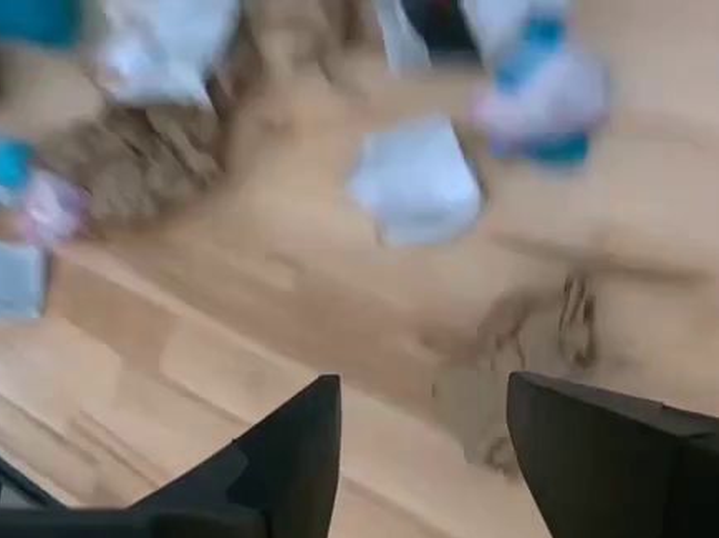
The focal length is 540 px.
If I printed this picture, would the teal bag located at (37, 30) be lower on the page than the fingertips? No.
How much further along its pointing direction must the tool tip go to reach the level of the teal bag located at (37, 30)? 27.6 cm.
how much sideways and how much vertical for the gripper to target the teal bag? Left by 22.3 cm and up by 9.8 cm.
